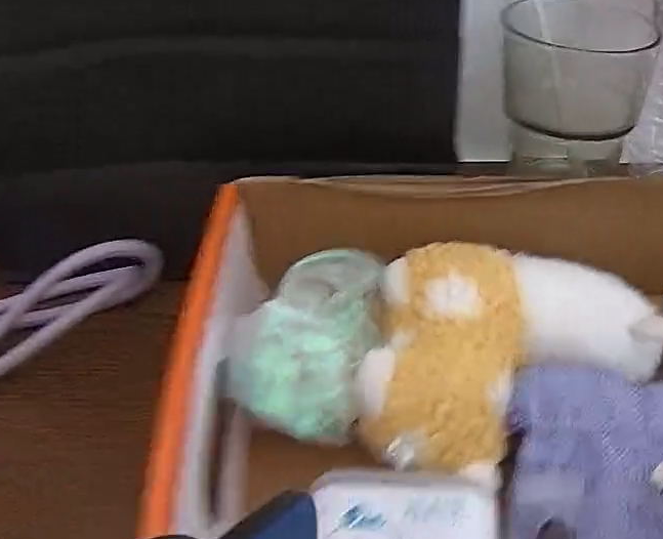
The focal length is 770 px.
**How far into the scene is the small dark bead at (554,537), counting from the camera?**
About 247mm.

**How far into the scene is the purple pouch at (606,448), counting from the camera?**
About 265mm.

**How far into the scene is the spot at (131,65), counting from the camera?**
About 336mm.

